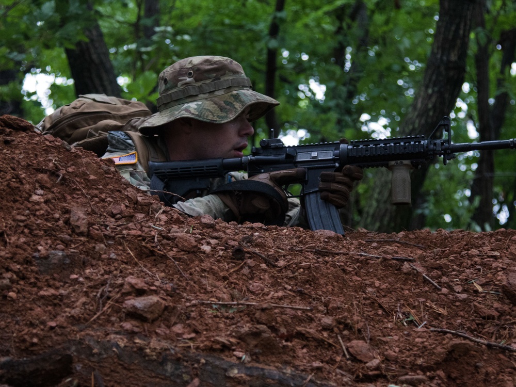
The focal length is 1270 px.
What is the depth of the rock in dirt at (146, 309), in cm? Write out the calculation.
Edge pixels: (126, 300), (161, 314)
Actual span ≈ 14.0 cm
Span in the image = √((161 − 126)² + (314 − 300)²) = 38 px
Depth = focal length × actual span / span in the image = 1270 × 14.0 / 38 = 467.9 cm
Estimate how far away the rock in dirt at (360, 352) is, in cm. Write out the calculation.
Edge pixels: (350, 341), (371, 360)
Actual span ≈ 10.8 cm
Span in the image = √((371 − 350)² + (360 − 341)²) = 28 px
Depth = focal length × actual span / span in the image = 1270 × 10.8 / 28 = 489.9 cm
